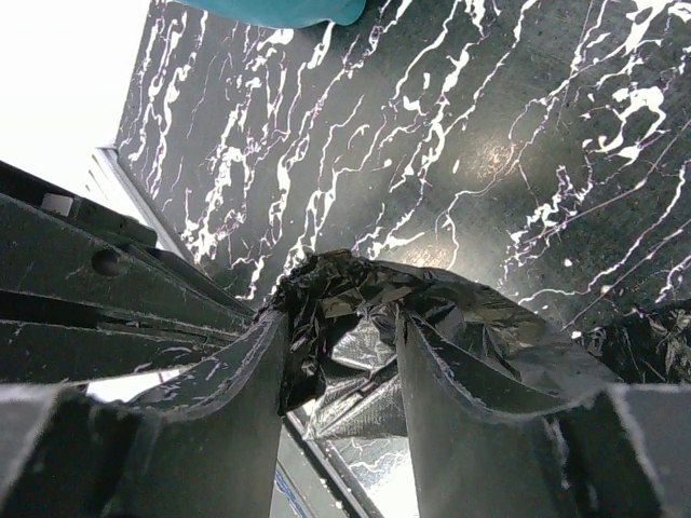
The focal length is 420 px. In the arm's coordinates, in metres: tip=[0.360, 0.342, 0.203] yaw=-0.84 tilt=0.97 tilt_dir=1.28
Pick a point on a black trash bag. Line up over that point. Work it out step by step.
Black trash bag: pixel (341, 299)
Spot straight below the gripper: (349, 317)
Offset right in the image ≈ 0.000 m
Offset up in the image ≈ 0.007 m
Image right, in the arm's axes = (cos(yaw), sin(yaw)) = (cos(-0.84), sin(-0.84)) = (0.667, -0.745)
Image up, in the arm's axes = (-sin(yaw), cos(yaw)) = (0.745, 0.667)
Move = offset right · image right + offset up · image up = 0.000 · (0.667, -0.745) + 0.007 · (0.745, 0.667) = (0.005, 0.005) m
New position = tip + move = (0.360, 0.342) + (0.005, 0.005) = (0.365, 0.347) m
Distance to move = √(0.005² + 0.005²) = 0.007 m
Lined up already (within 0.02 m)? 0.007 < 0.02, so yes
